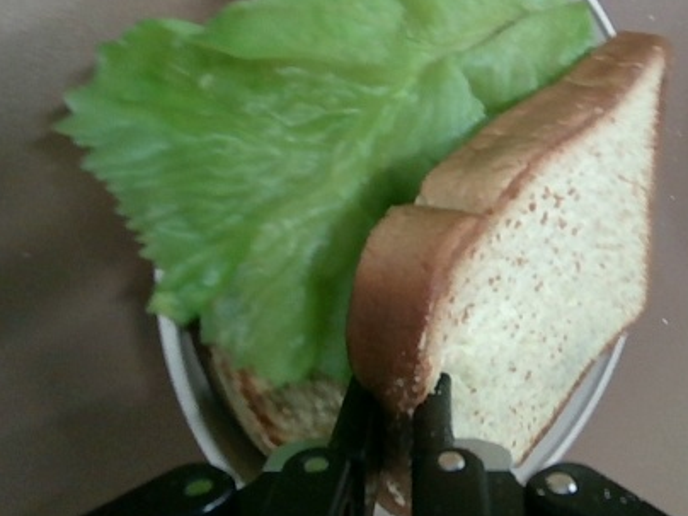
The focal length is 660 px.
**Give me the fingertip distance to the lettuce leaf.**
3.0 inches

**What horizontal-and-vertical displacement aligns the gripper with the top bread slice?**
Right: 1.3 inches, then up: 1.7 inches

